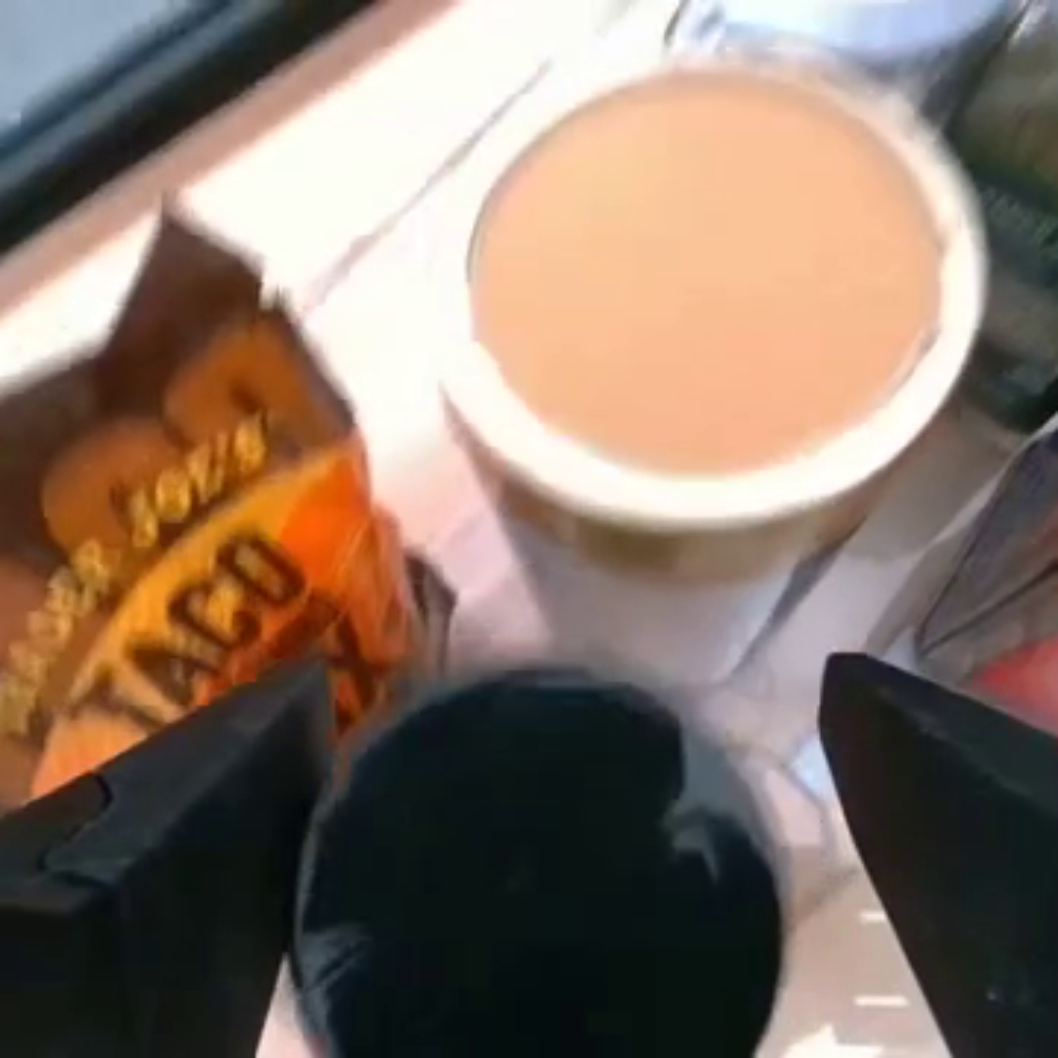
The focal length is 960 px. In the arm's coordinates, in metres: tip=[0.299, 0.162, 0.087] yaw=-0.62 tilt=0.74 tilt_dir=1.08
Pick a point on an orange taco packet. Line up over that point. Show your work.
Orange taco packet: at (113, 601)
Where the gripper would land: (586, 703)
Gap right in the image ≈ -0.059 m
Gap up in the image ≈ 0.013 m
Image right, in the arm's axes = (cos(yaw), sin(yaw)) = (cos(-0.62), sin(-0.62)) = (0.814, -0.581)
Image up, in the arm's axes = (-sin(yaw), cos(yaw)) = (0.581, 0.814)
Move = gap right · image right + gap up · image up = -0.059 · (0.814, -0.581) + 0.013 · (0.581, 0.814) = (-0.040, 0.045) m
New position = tip + move = (0.299, 0.162) + (-0.040, 0.045) = (0.259, 0.207) m
Distance to move = √((-0.040)² + 0.045²) = 0.060 m
Lined up before moving (within 0.02 m)? 0.060 ≥ 0.02, so no
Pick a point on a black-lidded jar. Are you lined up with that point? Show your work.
Black-lidded jar: at (536, 865)
Where the gripper would land: (586, 703)
Gap right in the image ≈ -0.003 m
Gap up in the image ≈ -0.020 m
Image right, in the arm's axes = (cos(yaw), sin(yaw)) = (cos(-0.62), sin(-0.62)) = (0.814, -0.581)
Image up, in the arm's axes = (-sin(yaw), cos(yaw)) = (0.581, 0.814)
Move = gap right · image right + gap up · image up = -0.003 · (0.814, -0.581) + (-0.020) · (0.581, 0.814) = (-0.014, -0.015) m
New position = tip + move = (0.299, 0.162) + (-0.014, -0.015) = (0.285, 0.147) m
Distance to move = √((-0.014)² + (-0.015)²) = 0.021 m
Lined up (within 0.02 m)? 0.021 ≥ 0.02, so no
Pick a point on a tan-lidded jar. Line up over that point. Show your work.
Tan-lidded jar: at (712, 295)
Where the gripper would land: (586, 703)
Gap right in the image ≈ 0.016 m
Gap up in the image ≈ 0.038 m
Image right, in the arm's axes = (cos(yaw), sin(yaw)) = (cos(-0.62), sin(-0.62)) = (0.814, -0.581)
Image up, in the arm's axes = (-sin(yaw), cos(yaw)) = (0.581, 0.814)
Move = gap right · image right + gap up · image up = 0.016 · (0.814, -0.581) + 0.038 · (0.581, 0.814) = (0.035, 0.022) m
New position = tip + move = (0.299, 0.162) + (0.035, 0.022) = (0.334, 0.184) m
Distance to move = √(0.035² + 0.022²) = 0.041 m
Lined up before moving (within 0.02 m)? 0.041 ≥ 0.02, so no
